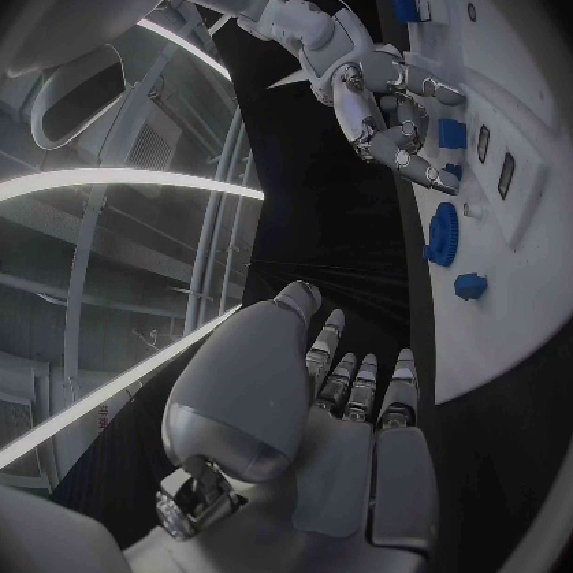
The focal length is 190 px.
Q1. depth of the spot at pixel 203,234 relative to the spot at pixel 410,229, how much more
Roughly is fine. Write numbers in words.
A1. One hundred eighty-five centimetres.

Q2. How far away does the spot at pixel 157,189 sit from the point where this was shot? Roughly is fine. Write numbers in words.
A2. One hundred eighty-five centimetres.

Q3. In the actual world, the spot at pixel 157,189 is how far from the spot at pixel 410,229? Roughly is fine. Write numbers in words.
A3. Two hundred fifty-three centimetres.

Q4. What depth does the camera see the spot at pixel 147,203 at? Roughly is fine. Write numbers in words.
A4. One hundred seventy-six centimetres.

